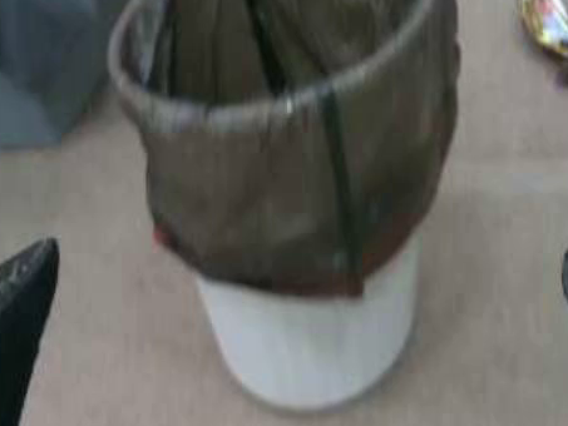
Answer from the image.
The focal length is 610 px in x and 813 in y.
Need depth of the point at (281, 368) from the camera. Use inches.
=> 20.5 in
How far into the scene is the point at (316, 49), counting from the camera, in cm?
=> 61.0 cm
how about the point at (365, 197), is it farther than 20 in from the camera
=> no
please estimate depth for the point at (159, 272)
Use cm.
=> 71.4 cm
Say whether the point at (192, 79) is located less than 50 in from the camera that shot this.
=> yes
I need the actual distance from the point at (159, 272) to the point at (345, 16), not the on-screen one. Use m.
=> 0.307 m
